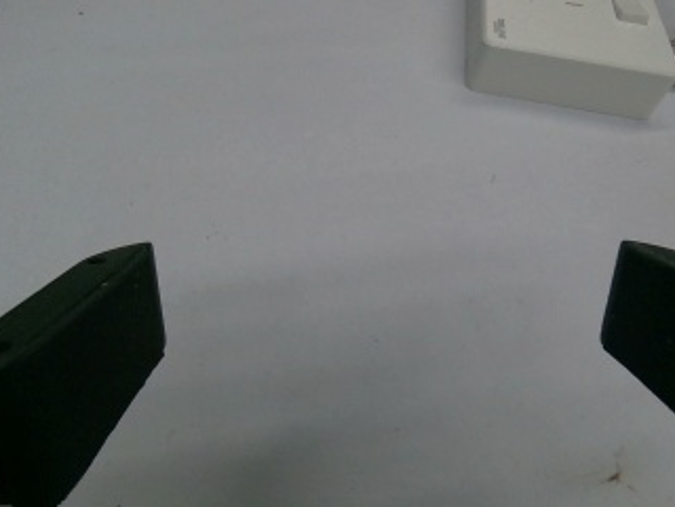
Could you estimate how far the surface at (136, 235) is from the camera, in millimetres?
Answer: 160
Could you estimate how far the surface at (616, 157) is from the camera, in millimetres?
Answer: 193
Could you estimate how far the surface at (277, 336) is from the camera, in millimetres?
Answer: 144
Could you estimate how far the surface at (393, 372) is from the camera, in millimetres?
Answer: 139
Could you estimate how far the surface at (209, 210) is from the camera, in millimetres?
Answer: 168
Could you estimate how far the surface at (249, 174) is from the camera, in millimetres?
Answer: 177
